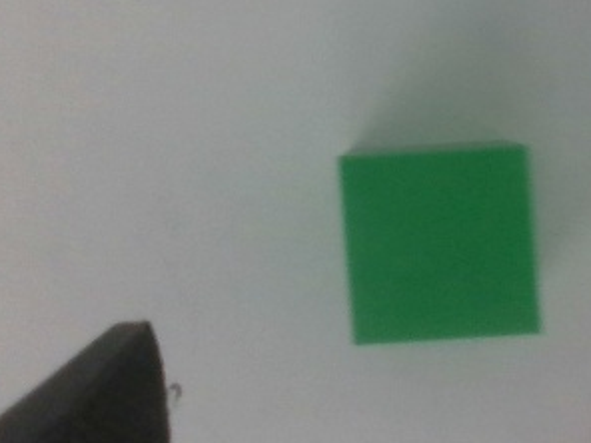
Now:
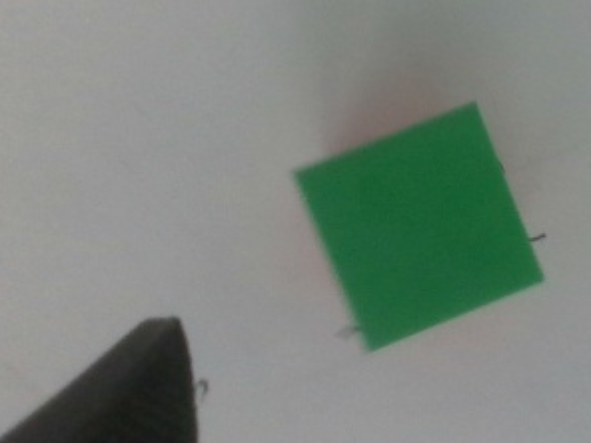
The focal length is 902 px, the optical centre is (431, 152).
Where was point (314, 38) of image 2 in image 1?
out of view
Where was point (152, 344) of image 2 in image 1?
on the gripper
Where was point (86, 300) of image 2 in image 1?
[401, 421]
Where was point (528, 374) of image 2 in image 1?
out of view
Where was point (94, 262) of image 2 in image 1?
[425, 385]
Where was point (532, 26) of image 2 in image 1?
out of view
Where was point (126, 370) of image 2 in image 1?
on the gripper
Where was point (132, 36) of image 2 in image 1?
[563, 158]
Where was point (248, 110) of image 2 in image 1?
out of view
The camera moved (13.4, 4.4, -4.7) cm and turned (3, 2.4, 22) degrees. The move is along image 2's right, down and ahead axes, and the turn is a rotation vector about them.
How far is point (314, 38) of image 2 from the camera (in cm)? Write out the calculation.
Match in image 1: out of view, so can't triangulate
Depth by eye ≈ 32.3 cm
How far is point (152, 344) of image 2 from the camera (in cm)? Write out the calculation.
Match in image 1: it moves with the camera, so can't triangulate
Depth by eye ≈ 10.7 cm
